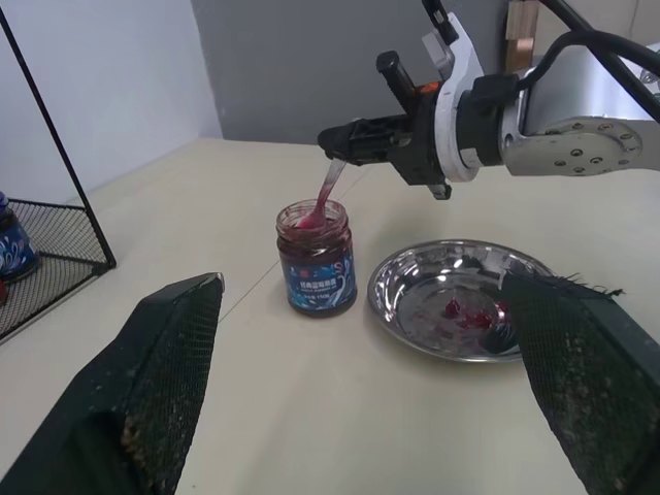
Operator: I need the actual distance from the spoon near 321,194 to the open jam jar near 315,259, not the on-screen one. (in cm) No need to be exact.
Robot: Roughly 5 centimeters.
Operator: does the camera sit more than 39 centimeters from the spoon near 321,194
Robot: No.
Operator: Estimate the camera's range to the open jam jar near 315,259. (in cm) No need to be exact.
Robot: Roughly 28 centimeters.
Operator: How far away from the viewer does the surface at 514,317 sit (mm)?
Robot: Roughly 98 millimeters.
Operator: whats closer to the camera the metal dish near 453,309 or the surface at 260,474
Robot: The surface at 260,474.
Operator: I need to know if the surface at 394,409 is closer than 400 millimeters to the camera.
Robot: Yes.
